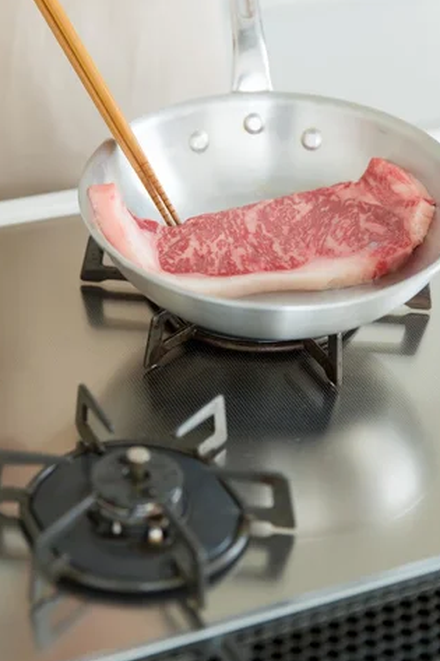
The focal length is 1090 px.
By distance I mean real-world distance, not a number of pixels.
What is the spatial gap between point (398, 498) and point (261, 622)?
13 centimetres

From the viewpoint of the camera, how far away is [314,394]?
2.55ft

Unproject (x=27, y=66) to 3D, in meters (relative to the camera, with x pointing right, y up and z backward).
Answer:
(-0.22, 0.30, -1.23)

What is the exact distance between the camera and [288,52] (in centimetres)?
174

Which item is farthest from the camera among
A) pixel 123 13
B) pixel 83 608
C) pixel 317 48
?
pixel 317 48

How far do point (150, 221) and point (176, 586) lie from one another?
352 mm

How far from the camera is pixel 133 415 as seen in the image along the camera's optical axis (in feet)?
2.46

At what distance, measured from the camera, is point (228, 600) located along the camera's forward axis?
60 cm

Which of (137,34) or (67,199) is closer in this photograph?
(67,199)

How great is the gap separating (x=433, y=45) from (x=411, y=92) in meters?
0.09

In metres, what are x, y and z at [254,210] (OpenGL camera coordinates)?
(0.03, 0.10, -0.89)

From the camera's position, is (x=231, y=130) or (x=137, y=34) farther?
(x=137, y=34)

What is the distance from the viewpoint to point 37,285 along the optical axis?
900mm

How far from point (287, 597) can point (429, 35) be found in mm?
1423

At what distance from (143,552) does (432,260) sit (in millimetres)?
345

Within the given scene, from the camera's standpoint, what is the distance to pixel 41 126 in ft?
4.14

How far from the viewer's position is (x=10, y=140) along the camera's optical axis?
1.26 m

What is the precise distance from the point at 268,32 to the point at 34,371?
106 cm

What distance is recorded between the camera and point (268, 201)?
90cm

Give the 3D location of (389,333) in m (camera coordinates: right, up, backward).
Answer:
(0.13, 0.00, -0.85)

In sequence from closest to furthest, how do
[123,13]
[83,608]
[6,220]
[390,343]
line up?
[83,608], [390,343], [6,220], [123,13]

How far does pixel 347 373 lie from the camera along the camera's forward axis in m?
0.80
